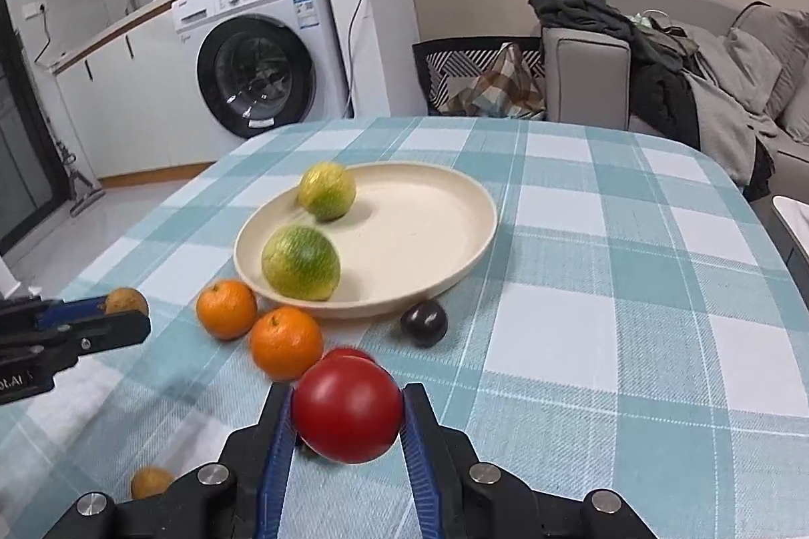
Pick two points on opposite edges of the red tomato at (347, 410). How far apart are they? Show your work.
True size ≈ 3.0 cm
Edges: (347, 355), (347, 463)
Size in the image = 463 − 355 = 108 px
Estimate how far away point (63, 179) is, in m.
1.969
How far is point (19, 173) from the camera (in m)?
1.708
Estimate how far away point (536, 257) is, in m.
0.269
